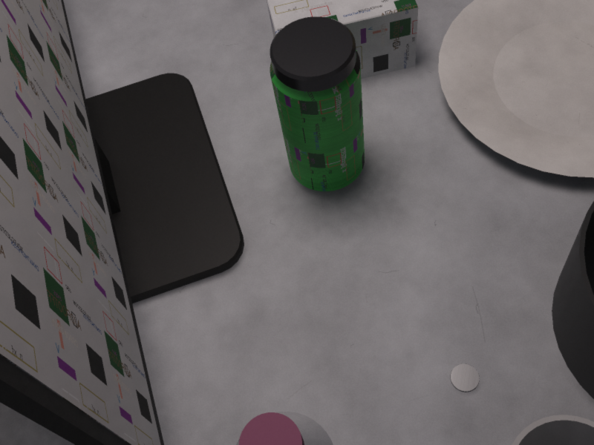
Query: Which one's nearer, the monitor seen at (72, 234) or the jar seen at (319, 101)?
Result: The monitor
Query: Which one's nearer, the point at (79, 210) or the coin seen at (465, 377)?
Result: The point at (79, 210)
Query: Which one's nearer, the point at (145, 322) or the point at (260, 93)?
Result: The point at (145, 322)
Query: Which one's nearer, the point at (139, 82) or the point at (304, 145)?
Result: The point at (304, 145)
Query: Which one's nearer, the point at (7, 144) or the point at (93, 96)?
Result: The point at (7, 144)
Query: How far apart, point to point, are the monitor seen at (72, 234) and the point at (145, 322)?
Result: About 19.7 centimeters
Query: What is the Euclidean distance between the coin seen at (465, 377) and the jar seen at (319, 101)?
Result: About 21.9 centimeters
